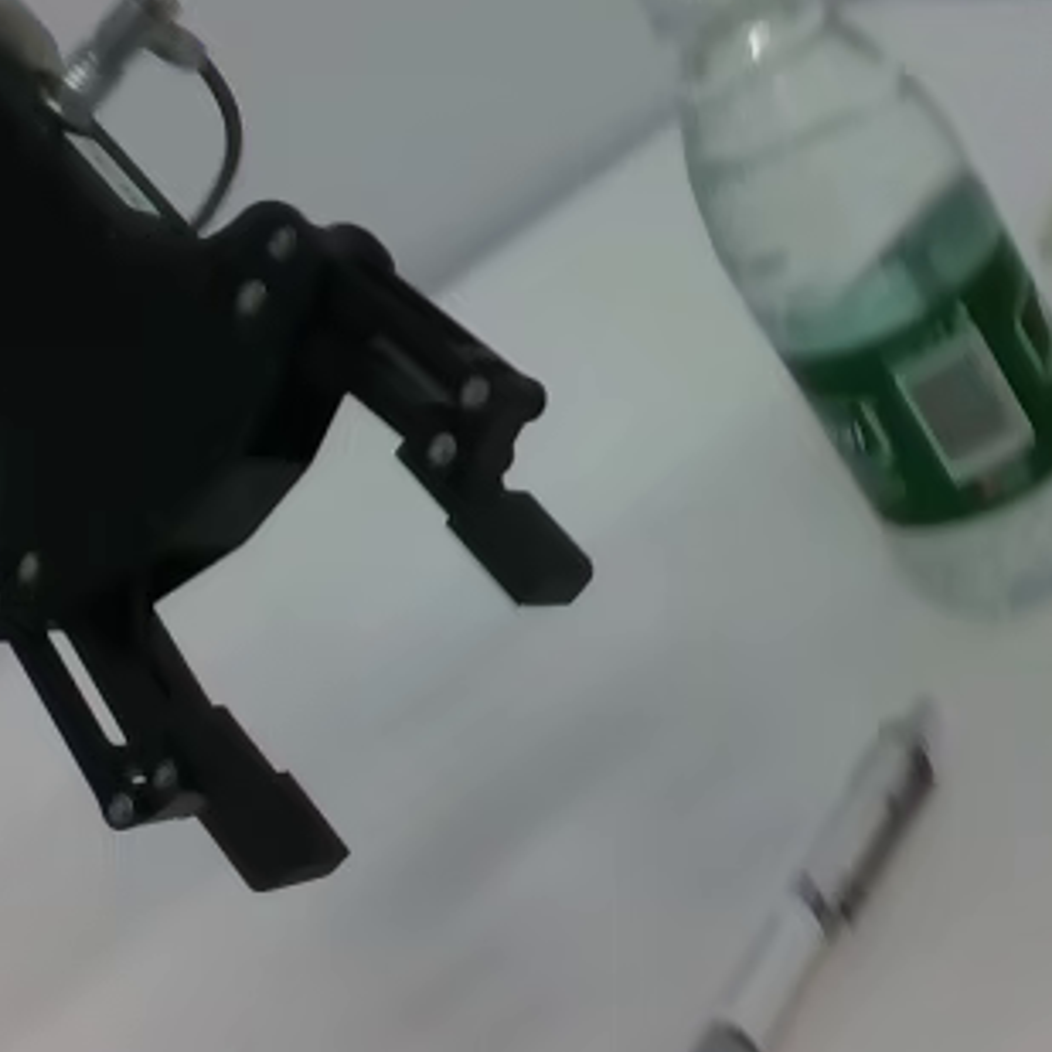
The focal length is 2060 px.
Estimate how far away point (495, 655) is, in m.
0.595
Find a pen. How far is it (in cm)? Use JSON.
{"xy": [801, 965], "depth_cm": 40.4}
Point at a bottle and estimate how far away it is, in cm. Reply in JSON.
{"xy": [900, 297], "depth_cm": 44.2}
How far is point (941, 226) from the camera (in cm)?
44.3
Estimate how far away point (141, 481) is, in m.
0.344
